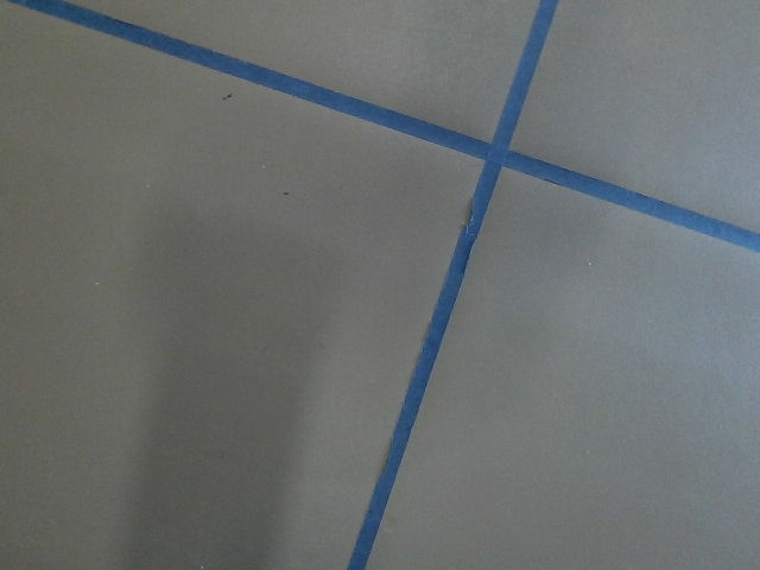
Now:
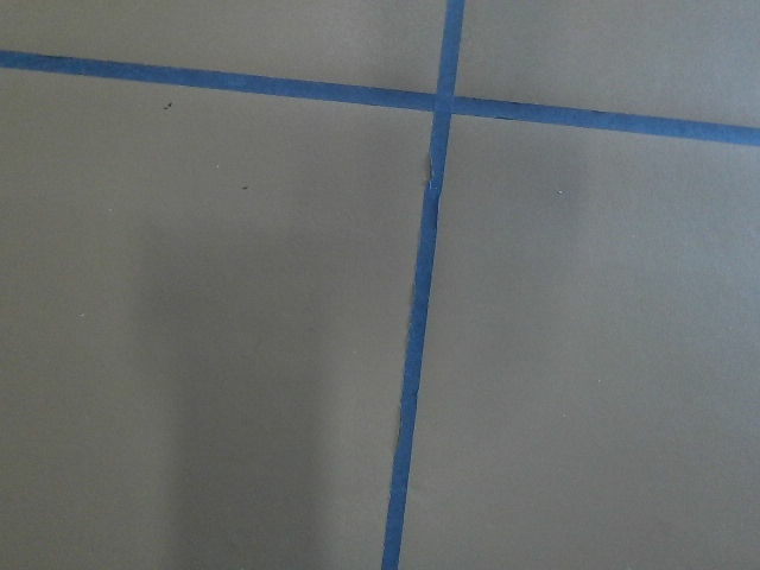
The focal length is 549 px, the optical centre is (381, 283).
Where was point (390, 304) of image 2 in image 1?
[403, 337]
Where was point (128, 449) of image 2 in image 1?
[114, 426]
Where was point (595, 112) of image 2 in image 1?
[639, 194]
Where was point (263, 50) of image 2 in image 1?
[332, 63]
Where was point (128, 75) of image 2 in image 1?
[194, 58]
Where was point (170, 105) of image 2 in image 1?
[229, 96]
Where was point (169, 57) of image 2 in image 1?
[238, 49]
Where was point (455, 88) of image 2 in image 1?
[511, 142]
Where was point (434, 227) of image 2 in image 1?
[461, 271]
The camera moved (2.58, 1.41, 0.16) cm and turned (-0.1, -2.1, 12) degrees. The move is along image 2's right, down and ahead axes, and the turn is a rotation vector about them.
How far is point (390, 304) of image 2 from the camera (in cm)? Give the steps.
In image 1: (403, 337)
Lens distortion: small
Without the rotation = (403, 337) rotated by (0.1, 2.1, -12) degrees = (434, 328)
Parallax in x = 434 - 390 = 44 px
Pixels from centre = 434 - 381 = 53 px
Depth = (focal length * move right - pixels from centre * move ahead) / parallax = (549 * 2.58 - 53 * 0.16) / 44 = (1416.42 - 8.48) / 44 = 1407.94 / 44 = 32.0 cm
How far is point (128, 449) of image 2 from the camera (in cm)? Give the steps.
In image 1: (114, 426)
Lens distortion: small
Without the rotation = (114, 426) rotated by (0.1, 2.1, -12) degrees = (173, 472)
Parallax in x = 173 - 128 = 45 px
Pixels from centre = 173 - 381 = -208 px
Depth = (focal length * move right - pixels from centre * move ahead) / parallax = (549 * 2.58 - (-208) * 0.16) / 45 = (1416.42 - (-33.28)) / 45 = 1449.7 / 45 = 32.2 cm
